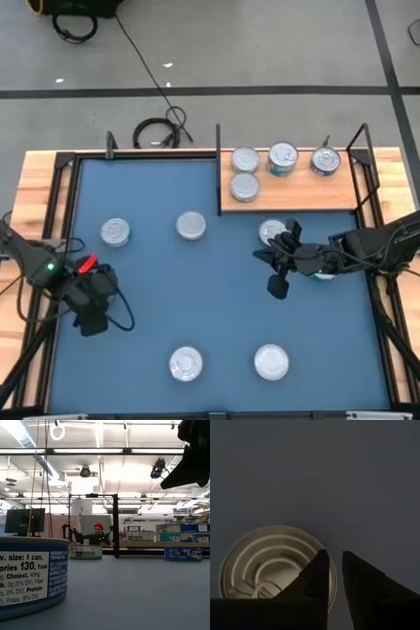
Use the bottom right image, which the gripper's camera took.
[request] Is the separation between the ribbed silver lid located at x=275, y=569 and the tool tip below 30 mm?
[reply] Nope.
